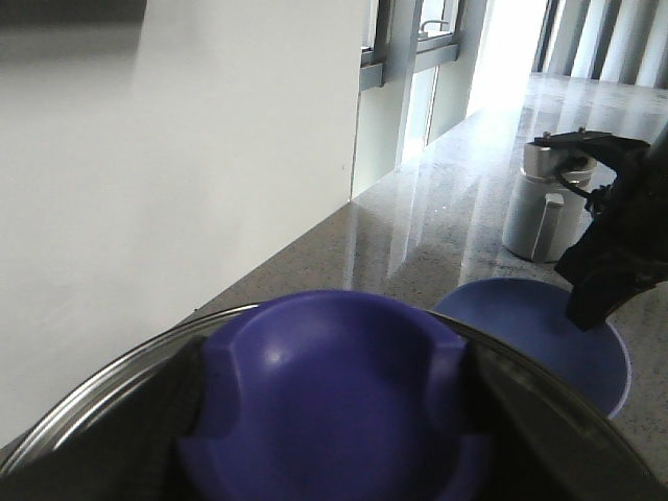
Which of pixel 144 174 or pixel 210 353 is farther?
pixel 144 174

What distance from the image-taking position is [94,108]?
13.90 inches

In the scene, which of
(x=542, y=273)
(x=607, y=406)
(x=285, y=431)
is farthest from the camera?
(x=542, y=273)

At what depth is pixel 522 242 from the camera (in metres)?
0.660

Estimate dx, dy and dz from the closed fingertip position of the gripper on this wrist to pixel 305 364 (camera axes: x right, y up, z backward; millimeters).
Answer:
(-6, 4, 7)

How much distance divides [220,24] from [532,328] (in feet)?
1.250

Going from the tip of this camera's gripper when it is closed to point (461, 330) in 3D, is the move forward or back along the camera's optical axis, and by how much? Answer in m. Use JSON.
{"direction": "forward", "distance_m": 0.076}

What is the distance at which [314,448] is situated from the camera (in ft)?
0.315

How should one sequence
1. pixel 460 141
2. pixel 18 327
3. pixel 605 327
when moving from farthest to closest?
pixel 460 141, pixel 605 327, pixel 18 327

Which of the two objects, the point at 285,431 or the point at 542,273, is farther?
the point at 542,273

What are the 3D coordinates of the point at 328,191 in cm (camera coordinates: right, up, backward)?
(-0.9, 5.3, -71.2)

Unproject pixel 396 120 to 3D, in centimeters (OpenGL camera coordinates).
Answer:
(19.4, 34.3, -161.9)

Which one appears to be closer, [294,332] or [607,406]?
[294,332]

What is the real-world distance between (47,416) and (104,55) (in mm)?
254

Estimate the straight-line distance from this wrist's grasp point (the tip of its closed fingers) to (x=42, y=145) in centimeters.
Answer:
29.2

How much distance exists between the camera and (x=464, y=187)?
882 mm

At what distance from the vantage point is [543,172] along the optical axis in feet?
2.059

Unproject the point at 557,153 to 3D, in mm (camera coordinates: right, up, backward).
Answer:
(267, 90, -619)

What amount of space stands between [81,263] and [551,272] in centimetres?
52.4

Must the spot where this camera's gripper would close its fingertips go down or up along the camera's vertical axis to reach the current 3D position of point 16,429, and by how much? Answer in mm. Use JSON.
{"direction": "down", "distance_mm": 109}

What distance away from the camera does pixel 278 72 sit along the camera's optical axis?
53.0cm

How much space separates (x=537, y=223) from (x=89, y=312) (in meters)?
0.504

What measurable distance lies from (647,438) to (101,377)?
0.412 metres

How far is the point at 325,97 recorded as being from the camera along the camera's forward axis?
24.75 inches

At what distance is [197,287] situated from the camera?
1.672ft

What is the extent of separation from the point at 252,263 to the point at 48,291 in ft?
0.822

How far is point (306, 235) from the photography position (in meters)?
0.680
